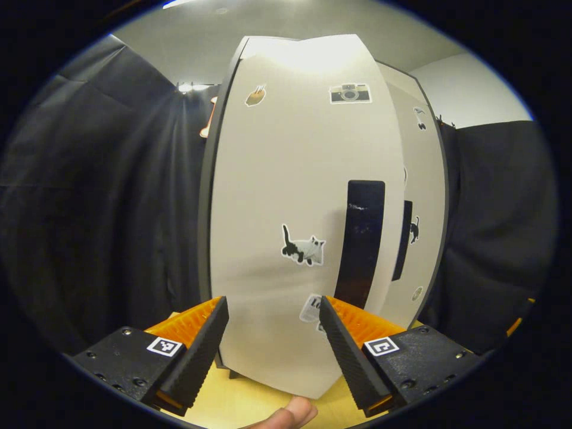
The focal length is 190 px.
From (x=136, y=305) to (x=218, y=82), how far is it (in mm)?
1405

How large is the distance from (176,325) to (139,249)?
2.542ft

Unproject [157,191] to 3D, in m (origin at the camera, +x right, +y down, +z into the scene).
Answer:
(-0.605, -0.127, 0.748)

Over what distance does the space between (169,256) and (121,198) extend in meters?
0.402

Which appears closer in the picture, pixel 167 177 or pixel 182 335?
pixel 182 335

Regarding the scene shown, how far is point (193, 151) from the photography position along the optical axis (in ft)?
2.675

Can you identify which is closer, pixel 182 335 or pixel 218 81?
pixel 182 335

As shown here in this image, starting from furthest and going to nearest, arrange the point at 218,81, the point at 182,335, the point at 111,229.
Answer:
1. the point at 218,81
2. the point at 111,229
3. the point at 182,335

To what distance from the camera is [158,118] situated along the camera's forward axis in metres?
0.642

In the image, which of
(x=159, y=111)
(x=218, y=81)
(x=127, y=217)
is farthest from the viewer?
(x=218, y=81)

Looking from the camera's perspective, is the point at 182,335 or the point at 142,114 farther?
the point at 142,114

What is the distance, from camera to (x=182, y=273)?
789 mm

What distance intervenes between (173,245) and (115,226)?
32.8 cm

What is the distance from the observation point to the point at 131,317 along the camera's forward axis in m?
0.485

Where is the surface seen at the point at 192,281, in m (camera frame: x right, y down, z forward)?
(-0.458, 0.375, 0.800)

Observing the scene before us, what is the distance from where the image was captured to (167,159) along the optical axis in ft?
2.603

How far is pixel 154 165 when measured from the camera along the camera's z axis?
0.699 metres

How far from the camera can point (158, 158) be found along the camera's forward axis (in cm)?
72.5

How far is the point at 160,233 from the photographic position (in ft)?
2.494

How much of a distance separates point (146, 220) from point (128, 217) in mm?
123

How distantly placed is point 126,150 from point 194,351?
79.3cm

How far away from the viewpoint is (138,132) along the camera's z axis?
536 mm

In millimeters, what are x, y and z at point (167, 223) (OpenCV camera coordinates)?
(-556, 44, 773)
